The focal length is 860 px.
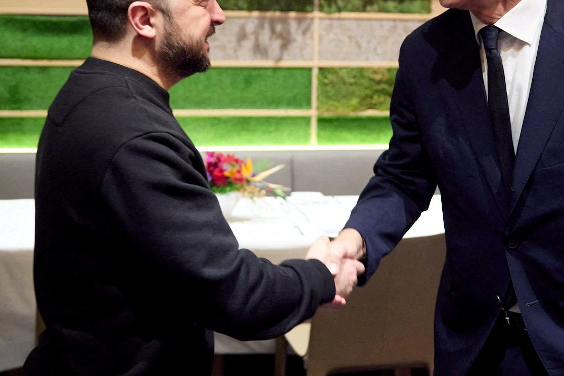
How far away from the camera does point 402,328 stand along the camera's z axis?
8.93 feet

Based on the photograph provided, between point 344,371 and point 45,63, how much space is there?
266cm

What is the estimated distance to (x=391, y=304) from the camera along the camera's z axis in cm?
269

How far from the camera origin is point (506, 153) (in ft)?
4.89

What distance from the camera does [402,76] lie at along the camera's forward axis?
1683 mm

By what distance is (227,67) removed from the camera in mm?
4772

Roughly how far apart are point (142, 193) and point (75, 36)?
3581 mm

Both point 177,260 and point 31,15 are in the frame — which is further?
point 31,15

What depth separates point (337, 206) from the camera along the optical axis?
3499 millimetres

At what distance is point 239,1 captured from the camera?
185 inches

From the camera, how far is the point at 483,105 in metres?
1.52

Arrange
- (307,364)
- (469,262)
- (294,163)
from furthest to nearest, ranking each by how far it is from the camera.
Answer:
1. (294,163)
2. (307,364)
3. (469,262)

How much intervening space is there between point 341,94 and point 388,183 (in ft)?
10.2

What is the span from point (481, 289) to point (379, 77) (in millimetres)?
3437

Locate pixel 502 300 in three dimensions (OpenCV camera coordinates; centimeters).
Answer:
(39, 20, 151)

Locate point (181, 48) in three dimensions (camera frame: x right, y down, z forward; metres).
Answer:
(-0.17, -0.23, 1.46)

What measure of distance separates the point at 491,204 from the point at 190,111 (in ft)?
11.3

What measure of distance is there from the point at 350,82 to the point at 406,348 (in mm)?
2383

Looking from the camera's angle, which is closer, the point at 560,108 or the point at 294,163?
the point at 560,108

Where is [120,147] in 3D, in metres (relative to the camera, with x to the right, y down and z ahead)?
(-0.24, -0.06, 1.28)

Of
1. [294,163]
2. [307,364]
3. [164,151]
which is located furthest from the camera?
[294,163]

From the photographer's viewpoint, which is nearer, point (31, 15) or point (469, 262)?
point (469, 262)

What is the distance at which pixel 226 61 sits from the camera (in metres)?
4.75
